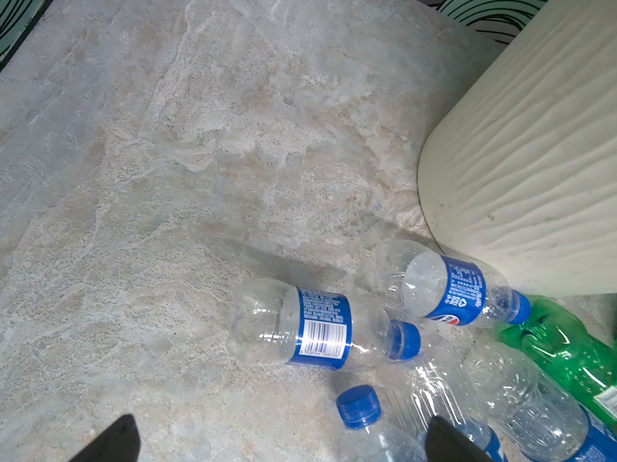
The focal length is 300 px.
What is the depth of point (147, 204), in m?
0.269
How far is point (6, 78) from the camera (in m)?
0.269
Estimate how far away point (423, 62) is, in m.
0.381
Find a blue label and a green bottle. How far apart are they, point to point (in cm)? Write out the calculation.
Blue label: pixel (458, 309), depth ≈ 25.4 cm
Green bottle: pixel (586, 367), depth ≈ 26.0 cm
Gap across the image ≈ 12.4 cm
Depth gap = 26.0 − 25.4 = 0.6 cm
Straight-line distance = √(gap across the image² + depth gap²) = √(12.4² + 0.6²) = 12.4 cm
